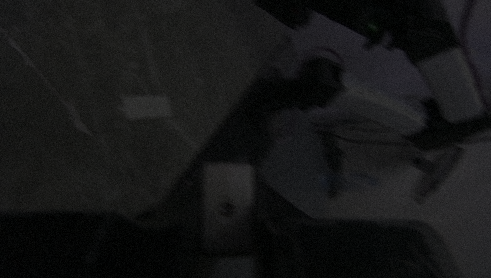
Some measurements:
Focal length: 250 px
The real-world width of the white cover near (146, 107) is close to 2.5 cm.
